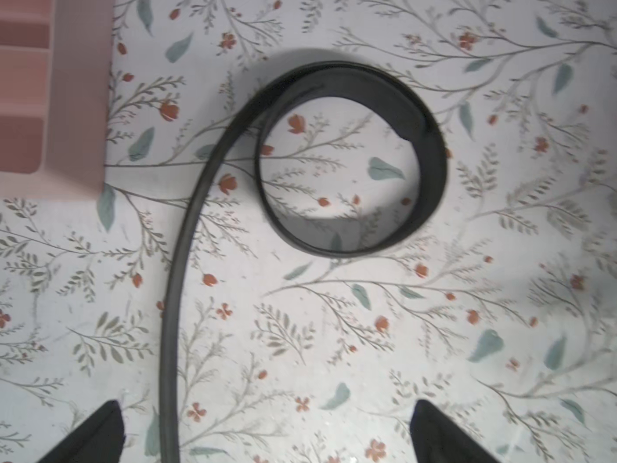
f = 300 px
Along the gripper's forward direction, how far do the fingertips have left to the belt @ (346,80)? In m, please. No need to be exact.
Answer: 0.20
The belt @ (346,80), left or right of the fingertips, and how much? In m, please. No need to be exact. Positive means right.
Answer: 0.06
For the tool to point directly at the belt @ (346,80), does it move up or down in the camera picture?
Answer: up
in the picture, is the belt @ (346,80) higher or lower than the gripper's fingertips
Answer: higher
